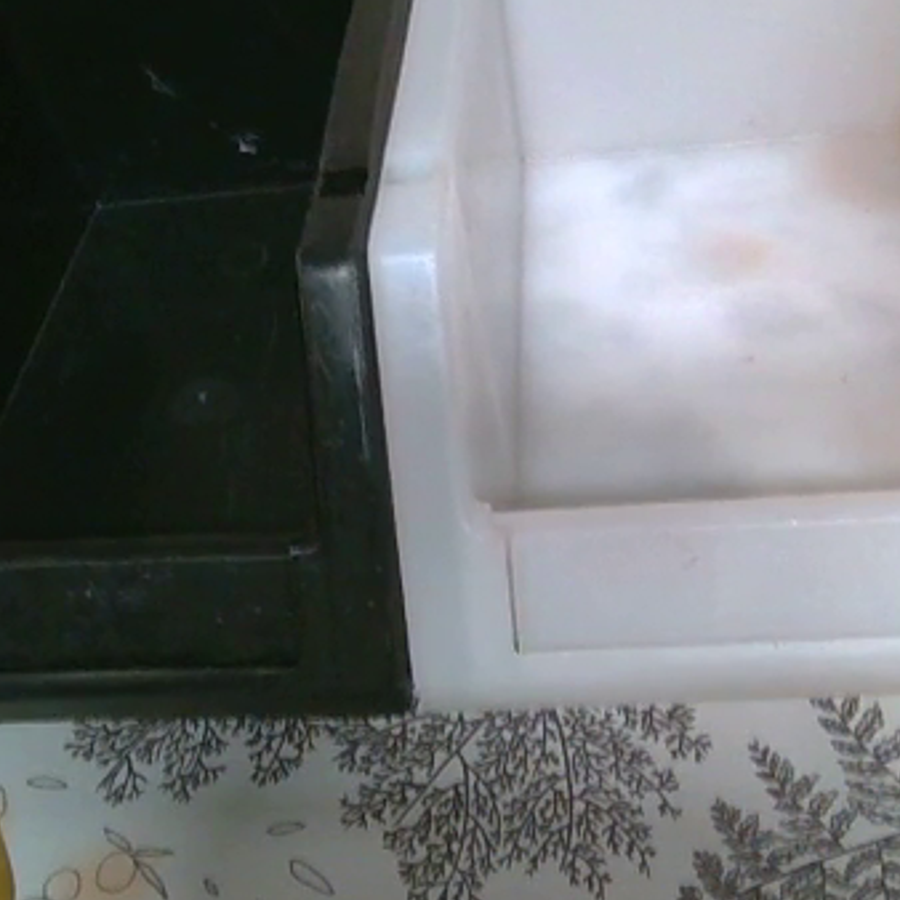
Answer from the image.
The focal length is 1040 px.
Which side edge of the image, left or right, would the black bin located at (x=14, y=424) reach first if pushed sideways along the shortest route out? left
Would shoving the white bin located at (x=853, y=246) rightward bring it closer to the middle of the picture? no
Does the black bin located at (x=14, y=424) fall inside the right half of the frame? no
